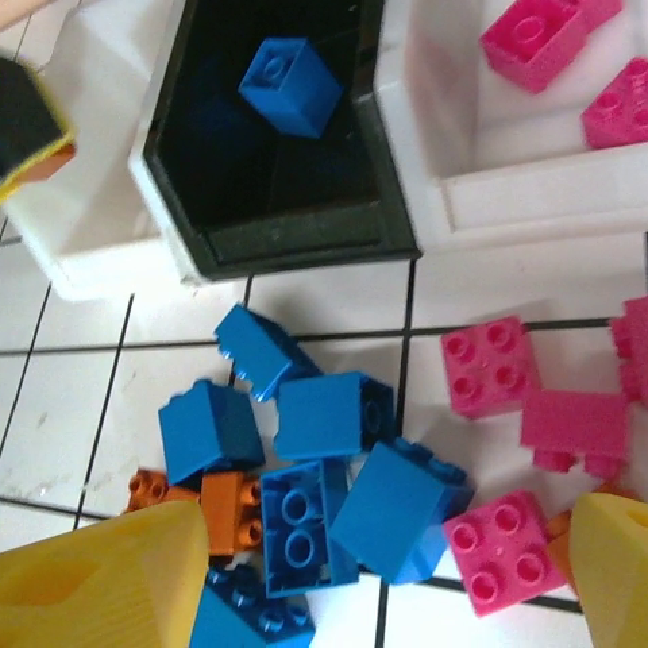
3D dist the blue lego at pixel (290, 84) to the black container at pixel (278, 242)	3 inches
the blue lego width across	2 inches
